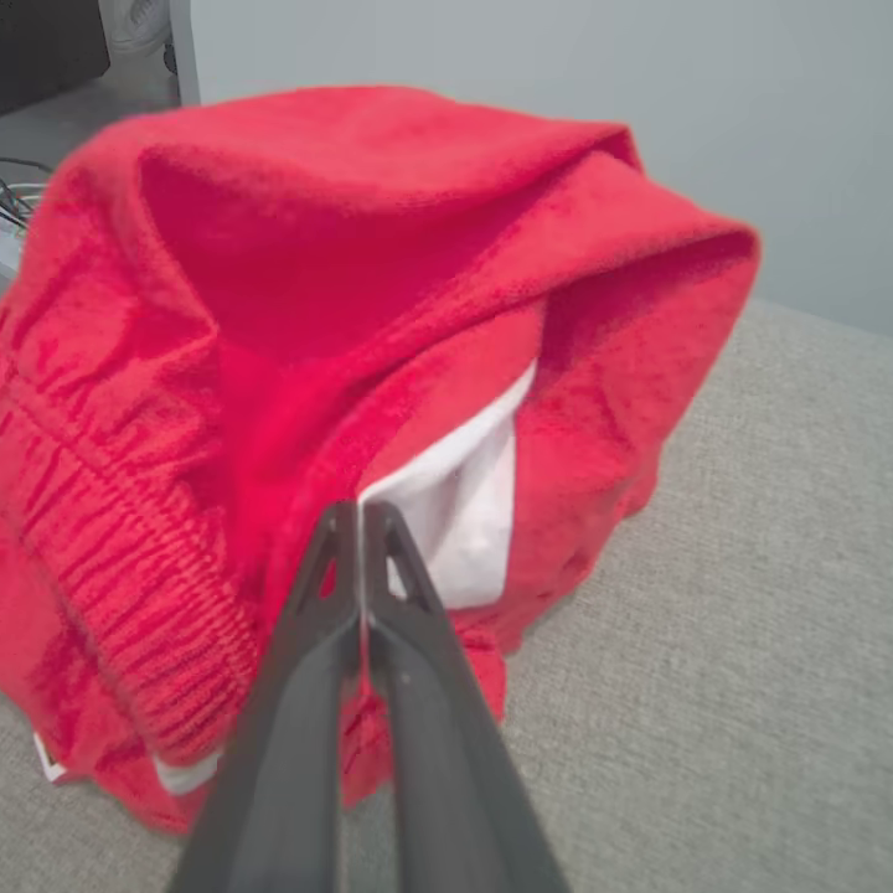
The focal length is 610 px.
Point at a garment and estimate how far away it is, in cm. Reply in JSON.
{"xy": [372, 295], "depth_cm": 12.0}
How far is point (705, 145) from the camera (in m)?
0.490
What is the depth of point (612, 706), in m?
0.153
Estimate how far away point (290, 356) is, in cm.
12.3
